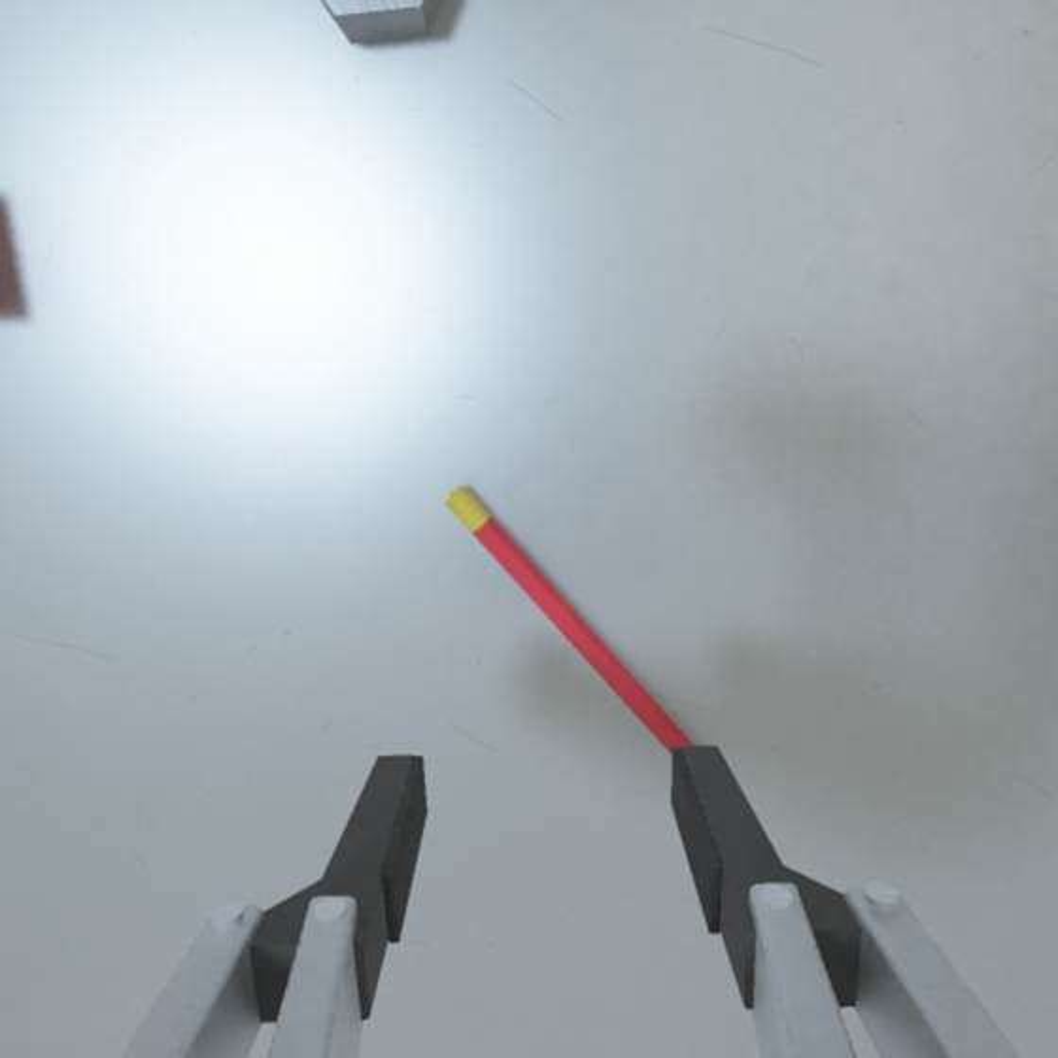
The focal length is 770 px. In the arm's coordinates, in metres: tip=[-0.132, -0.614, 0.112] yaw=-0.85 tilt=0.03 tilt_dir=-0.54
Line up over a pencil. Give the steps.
Pencil: pixel (563, 616)
Where the gripper would land: (533, 610)
Offset right in the image ≈ 0.011 m
Offset up in the image ≈ 0.000 m
Image right, in the arm's axes = (cos(yaw), sin(yaw)) = (cos(-0.85), sin(-0.85)) = (0.660, -0.751)
Image up, in the arm's axes = (-sin(yaw), cos(yaw)) = (0.751, 0.660)
Move = offset right × image right + offset up × image up = 0.011 × (0.660, -0.751) + 0.000 × (0.751, 0.660) = (0.007, -0.008) m
Goal = tip + move = (-0.132, -0.614) + (0.007, -0.008) = (-0.125, -0.622) m
Length of the move = √(0.007² + (-0.008)²) = 0.011 m
Already lined up (within 0.02 m)? 0.011 < 0.02, so yes
